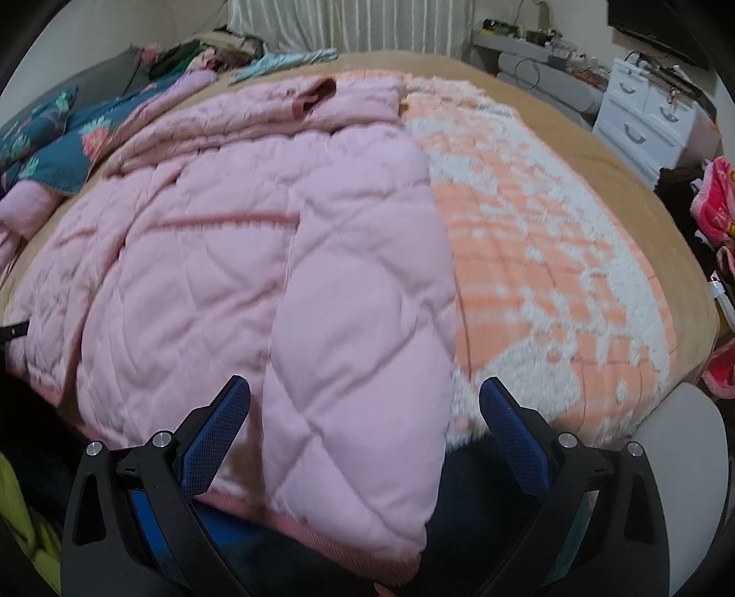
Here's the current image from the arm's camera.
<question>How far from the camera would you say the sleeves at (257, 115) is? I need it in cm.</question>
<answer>~26.9 cm</answer>
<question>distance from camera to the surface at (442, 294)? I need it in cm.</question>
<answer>~13.6 cm</answer>
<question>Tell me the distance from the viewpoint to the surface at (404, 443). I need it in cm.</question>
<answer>~9.4 cm</answer>
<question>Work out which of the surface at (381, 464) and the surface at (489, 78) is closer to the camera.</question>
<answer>the surface at (381, 464)</answer>
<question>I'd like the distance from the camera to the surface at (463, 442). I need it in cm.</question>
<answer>~12.1 cm</answer>
